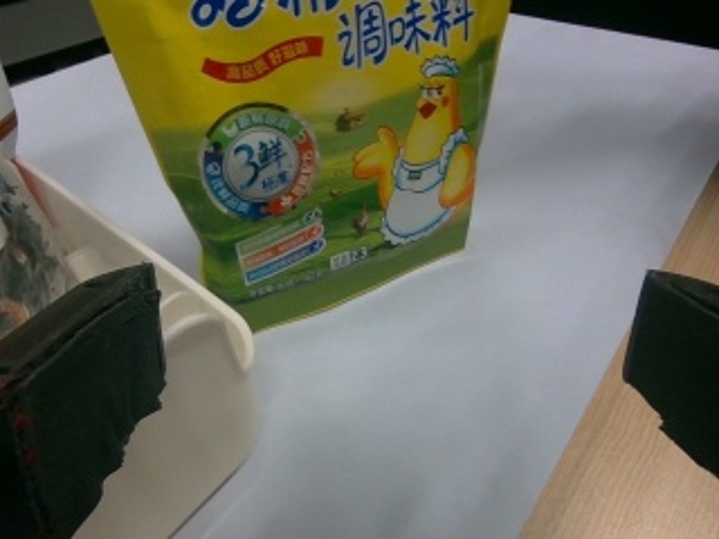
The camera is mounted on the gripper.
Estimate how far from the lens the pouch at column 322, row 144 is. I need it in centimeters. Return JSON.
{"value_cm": 18.1}
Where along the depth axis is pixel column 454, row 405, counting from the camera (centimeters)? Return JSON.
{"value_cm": 19.3}
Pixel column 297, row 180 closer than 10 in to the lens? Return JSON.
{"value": true}
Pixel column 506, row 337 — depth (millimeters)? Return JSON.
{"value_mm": 217}
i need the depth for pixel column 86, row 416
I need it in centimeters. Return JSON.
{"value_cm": 6.3}
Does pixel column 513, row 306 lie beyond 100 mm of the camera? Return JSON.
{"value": true}
